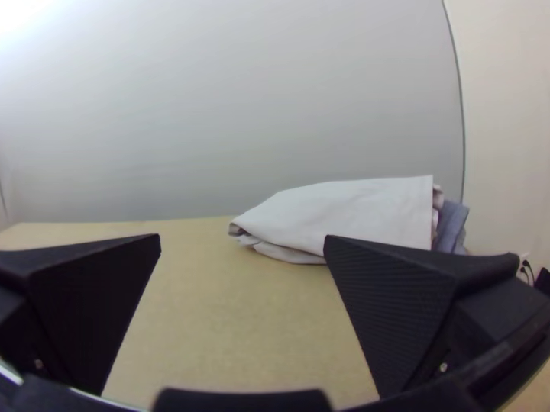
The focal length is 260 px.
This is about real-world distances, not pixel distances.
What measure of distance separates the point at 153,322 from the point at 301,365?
175 millimetres

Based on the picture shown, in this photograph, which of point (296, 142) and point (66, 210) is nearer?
point (296, 142)

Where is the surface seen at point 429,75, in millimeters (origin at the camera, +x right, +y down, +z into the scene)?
(448, -344, 575)

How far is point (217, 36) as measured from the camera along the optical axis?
553mm

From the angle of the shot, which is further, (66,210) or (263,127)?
(66,210)

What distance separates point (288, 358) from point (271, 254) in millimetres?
194

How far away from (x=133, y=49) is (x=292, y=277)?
704 millimetres

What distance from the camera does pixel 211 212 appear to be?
712mm

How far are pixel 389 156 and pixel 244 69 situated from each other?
1.454 feet

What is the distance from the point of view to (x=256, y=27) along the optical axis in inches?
21.47

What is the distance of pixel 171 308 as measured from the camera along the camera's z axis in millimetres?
293

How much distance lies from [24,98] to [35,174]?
314mm

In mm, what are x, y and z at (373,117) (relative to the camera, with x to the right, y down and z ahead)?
(260, -220, 622)

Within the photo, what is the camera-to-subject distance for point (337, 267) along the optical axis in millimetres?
101

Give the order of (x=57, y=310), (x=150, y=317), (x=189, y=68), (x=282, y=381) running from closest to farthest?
(x=57, y=310)
(x=282, y=381)
(x=150, y=317)
(x=189, y=68)

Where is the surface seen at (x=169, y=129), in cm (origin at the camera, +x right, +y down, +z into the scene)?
(-27.8, -20.2, 63.8)

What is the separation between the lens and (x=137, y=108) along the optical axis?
0.617 meters

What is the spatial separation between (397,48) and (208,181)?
0.638 metres

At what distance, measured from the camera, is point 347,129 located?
634 millimetres

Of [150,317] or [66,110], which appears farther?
[66,110]

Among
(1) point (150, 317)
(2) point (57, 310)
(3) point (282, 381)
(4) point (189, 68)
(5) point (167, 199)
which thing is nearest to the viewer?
(2) point (57, 310)

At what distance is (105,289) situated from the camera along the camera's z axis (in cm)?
6.2

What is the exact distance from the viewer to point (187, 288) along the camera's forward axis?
13.14 inches
